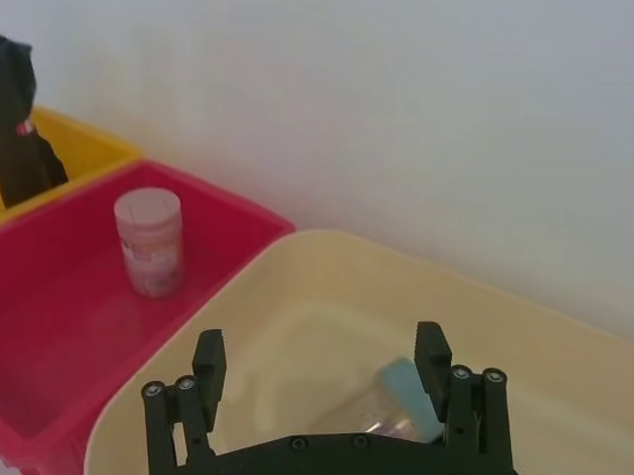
Looking at this picture, how long is the pink jar at column 148, row 211? Reply in plain English. Around 8.8 cm long.
Determine whether the pink jar at column 148, row 211 is wider than 1.9 cm. Yep
How far is the cream plastic tub at column 327, row 306 from the pink jar at column 148, row 211? Reply in plain English. roughly 16.1 cm
